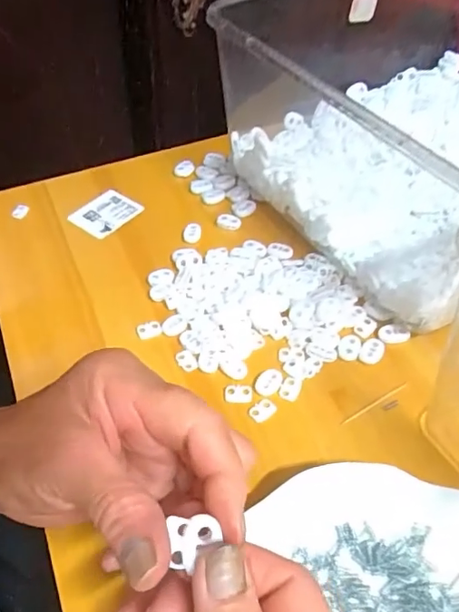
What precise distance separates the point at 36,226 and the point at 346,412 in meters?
0.328

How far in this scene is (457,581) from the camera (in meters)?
0.283

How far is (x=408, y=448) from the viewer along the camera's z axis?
35.0 centimetres

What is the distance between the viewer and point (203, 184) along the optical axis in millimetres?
536

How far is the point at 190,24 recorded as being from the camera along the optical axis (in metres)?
0.728

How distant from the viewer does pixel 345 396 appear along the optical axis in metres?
0.374

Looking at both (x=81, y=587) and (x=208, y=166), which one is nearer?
(x=81, y=587)

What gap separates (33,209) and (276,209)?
23.0 centimetres

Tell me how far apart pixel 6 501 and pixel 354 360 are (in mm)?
266

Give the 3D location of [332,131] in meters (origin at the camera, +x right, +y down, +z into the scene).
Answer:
(0.096, -0.165, 0.564)

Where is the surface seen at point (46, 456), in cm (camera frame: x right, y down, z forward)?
(-7.0, 5.8, 18.7)

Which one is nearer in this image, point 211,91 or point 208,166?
point 208,166

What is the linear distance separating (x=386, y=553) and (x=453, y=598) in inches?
1.50

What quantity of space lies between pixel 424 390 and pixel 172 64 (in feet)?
2.041

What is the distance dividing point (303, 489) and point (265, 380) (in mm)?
93

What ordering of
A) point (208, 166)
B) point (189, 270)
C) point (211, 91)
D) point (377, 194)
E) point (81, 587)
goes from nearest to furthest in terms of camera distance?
point (81, 587), point (189, 270), point (377, 194), point (208, 166), point (211, 91)

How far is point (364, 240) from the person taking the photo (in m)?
0.457

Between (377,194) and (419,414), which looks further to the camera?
(377,194)

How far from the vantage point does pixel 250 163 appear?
19.75 inches

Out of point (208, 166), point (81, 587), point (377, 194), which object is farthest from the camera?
point (208, 166)

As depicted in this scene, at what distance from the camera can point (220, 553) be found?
0.170m

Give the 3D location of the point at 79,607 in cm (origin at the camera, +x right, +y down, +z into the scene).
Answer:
(-8.5, 17.1, 26.7)

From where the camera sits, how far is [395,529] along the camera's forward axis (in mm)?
297
